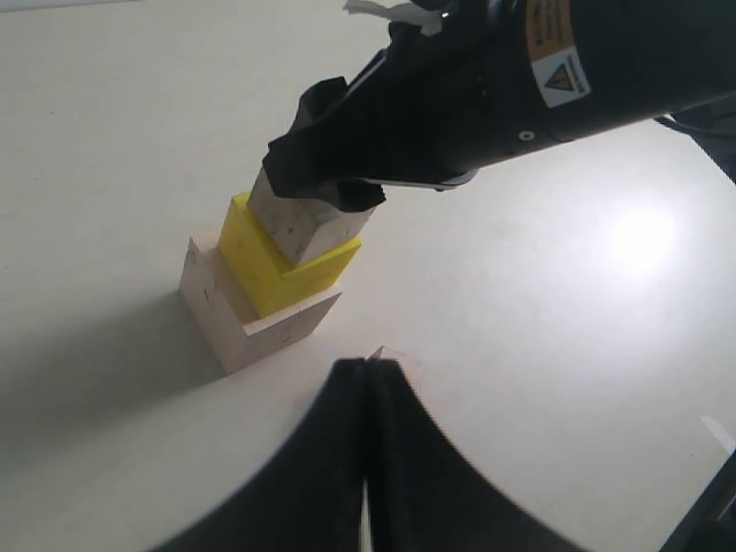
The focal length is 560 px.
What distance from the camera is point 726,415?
1.926 feet

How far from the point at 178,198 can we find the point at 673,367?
518 millimetres

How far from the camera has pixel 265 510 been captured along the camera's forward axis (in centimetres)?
6.5

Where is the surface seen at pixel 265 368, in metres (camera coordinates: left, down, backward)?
(0.078, 0.091, -0.436)

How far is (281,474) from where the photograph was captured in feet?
0.243

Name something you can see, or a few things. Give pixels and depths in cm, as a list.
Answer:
- tower (259, 277): 34.8 cm

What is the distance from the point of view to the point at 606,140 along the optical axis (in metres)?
0.771

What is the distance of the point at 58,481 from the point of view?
1.157ft

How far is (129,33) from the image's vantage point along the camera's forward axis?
565 mm

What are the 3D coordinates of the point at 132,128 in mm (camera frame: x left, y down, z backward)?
(208, -108, -508)

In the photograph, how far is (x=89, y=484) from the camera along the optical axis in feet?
1.173

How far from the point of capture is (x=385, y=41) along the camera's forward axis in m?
0.710

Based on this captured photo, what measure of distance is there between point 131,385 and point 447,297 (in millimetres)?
282

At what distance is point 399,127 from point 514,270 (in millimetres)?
392

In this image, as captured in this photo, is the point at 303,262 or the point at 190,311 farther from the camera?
the point at 190,311

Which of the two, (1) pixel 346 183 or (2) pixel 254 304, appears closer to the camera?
(1) pixel 346 183

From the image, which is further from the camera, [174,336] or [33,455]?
[174,336]

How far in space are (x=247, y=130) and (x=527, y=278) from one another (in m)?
0.319
